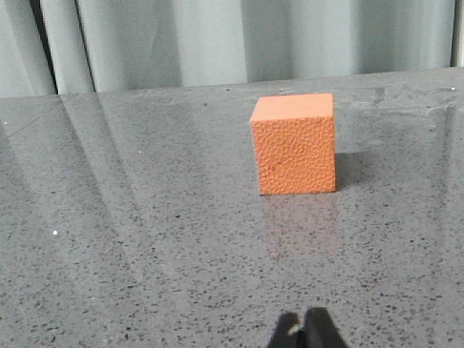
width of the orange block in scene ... 0.059 metres
